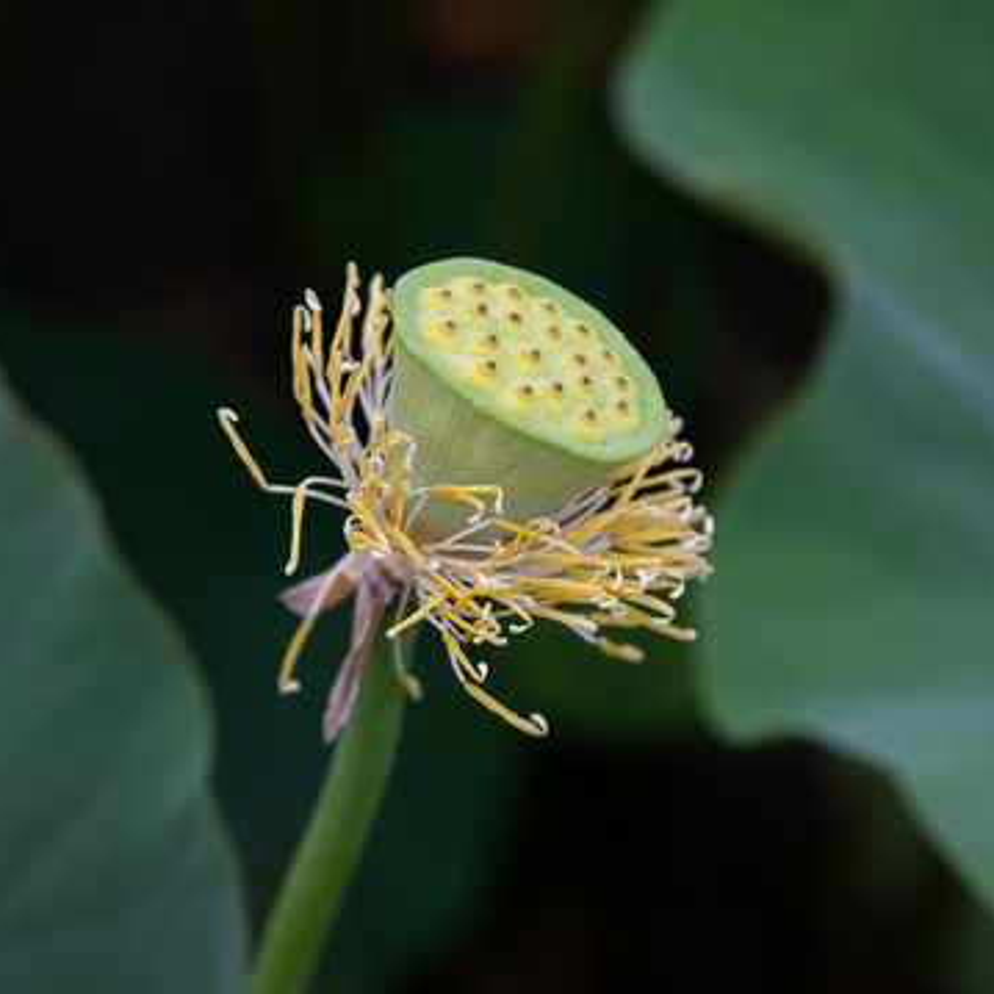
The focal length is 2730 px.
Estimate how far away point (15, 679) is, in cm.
45.5
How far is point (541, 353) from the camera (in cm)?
35.9
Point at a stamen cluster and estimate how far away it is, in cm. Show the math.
Position in the image: (491, 549)
Opposite edges: (220, 416), (690, 632)
Apparent size = √((690 - 220)² + (632 - 416)²) = 517 px
Actual size ≈ 7.2 cm
Distance = focal length × actual size / apparent size = 2730 × 7.2 / 517 = 38.0 cm
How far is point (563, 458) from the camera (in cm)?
35.3
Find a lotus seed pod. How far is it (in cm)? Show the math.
Position in the image: (513, 389)
Opposite edges: (394, 311), (627, 461)
Apparent size = √((627 - 394)² + (461 - 311)²) = 277 px
Actual size ≈ 3.6 cm
Distance = focal length × actual size / apparent size = 2730 × 3.6 / 277 = 35.5 cm
